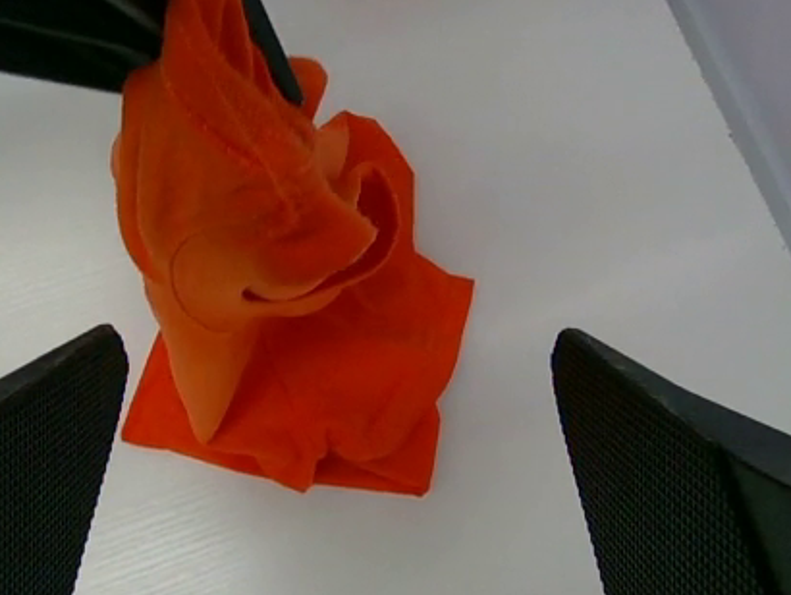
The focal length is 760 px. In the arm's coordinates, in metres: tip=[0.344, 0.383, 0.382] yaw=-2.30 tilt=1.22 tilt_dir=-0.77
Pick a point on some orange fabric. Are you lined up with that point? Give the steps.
Orange fabric: at (303, 356)
Spot straight below the gripper: (281, 468)
Gap right in the image ≈ 0.013 m
Gap up in the image ≈ 0.072 m
Image right, in the arm's axes = (cos(yaw), sin(yaw)) = (cos(-2.30), sin(-2.30)) = (-0.666, -0.746)
Image up, in the arm's axes = (-sin(yaw), cos(yaw)) = (0.746, -0.666)
Move = gap right × image right + gap up × image up = 0.013 × (-0.666, -0.746) + 0.072 × (0.746, -0.666) = (0.045, -0.058) m
Goal = tip + move = (0.344, 0.383) + (0.045, -0.058) = (0.389, 0.325) m
Distance to move = √(0.045² + (-0.058)²) = 0.073 m
Lined up (within 0.02 m)? 0.073 ≥ 0.02, so no
